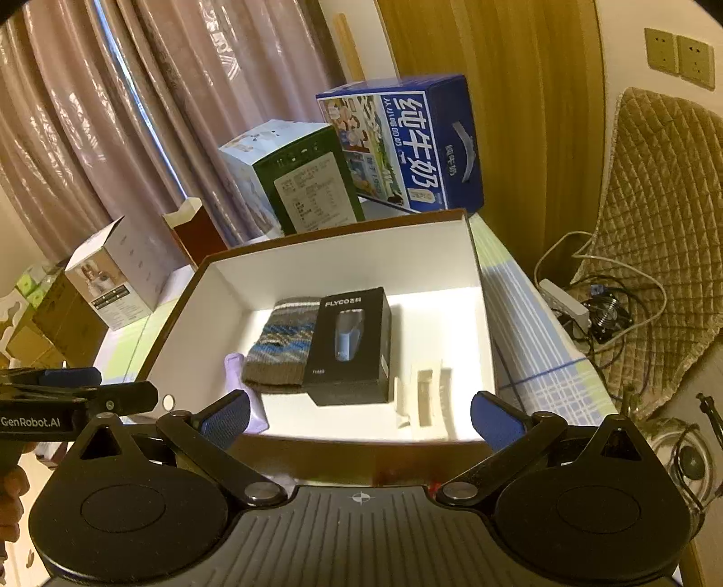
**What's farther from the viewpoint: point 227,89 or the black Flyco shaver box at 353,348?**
Of point 227,89 and the black Flyco shaver box at 353,348, the more remote from the camera is point 227,89.

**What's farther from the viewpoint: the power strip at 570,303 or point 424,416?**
Of the power strip at 570,303 and point 424,416, the more remote from the camera is the power strip at 570,303.

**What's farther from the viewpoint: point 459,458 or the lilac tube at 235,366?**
Of point 459,458 and the lilac tube at 235,366, the more remote from the camera is the lilac tube at 235,366.

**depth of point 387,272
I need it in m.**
Seen from the camera, point 387,272 lies at a depth of 0.406 m.

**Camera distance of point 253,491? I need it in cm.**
In camera coordinates, point 253,491 has a depth of 5.6 cm.

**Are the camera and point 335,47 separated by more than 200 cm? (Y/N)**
N

